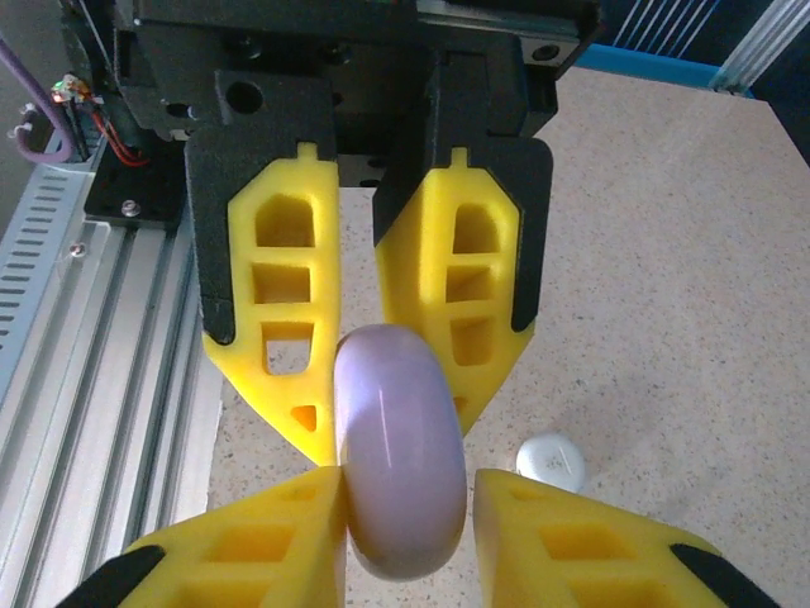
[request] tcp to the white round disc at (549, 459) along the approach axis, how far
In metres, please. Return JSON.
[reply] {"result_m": 0.198}
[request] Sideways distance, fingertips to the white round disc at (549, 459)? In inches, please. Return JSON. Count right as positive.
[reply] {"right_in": 3.9}
